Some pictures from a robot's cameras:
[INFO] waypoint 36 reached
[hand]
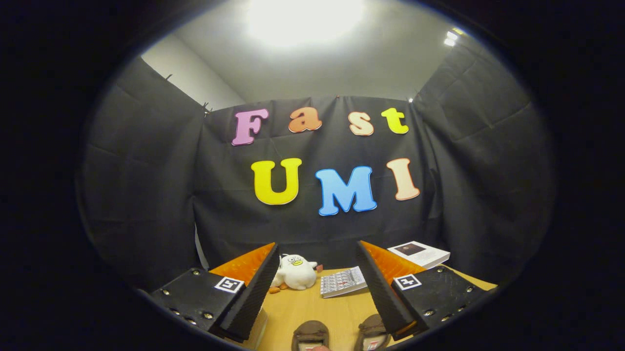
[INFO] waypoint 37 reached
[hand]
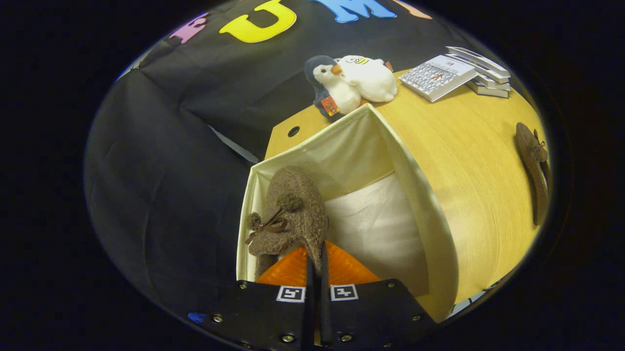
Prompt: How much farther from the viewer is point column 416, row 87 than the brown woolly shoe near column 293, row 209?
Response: 15.5 cm

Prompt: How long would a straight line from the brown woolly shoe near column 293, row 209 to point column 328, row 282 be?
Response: 8.0 cm

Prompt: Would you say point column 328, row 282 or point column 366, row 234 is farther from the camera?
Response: point column 366, row 234

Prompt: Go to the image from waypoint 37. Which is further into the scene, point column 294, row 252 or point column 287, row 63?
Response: point column 287, row 63

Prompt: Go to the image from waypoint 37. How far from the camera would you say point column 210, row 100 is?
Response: 58.2 cm

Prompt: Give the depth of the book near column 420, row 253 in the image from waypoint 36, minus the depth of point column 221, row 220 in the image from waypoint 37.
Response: -22.7 cm

